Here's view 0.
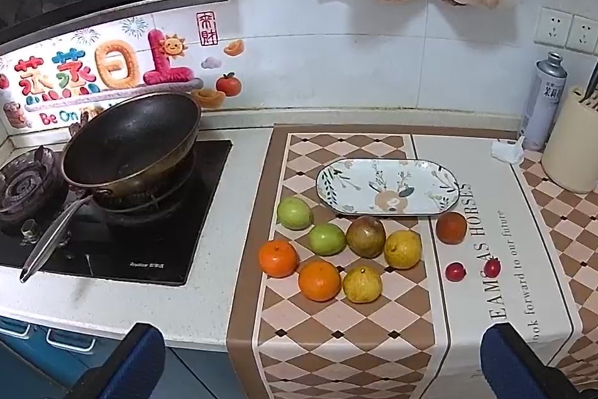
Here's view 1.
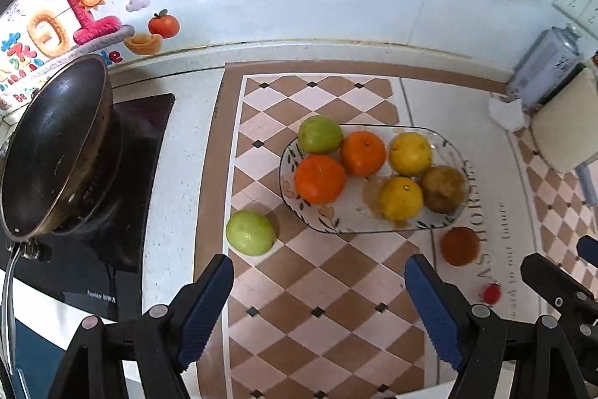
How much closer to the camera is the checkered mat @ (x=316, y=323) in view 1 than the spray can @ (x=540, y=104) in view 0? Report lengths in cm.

45.3 centimeters.

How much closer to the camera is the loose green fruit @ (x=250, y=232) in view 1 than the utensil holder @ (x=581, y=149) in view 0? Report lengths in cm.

37.6 centimeters.

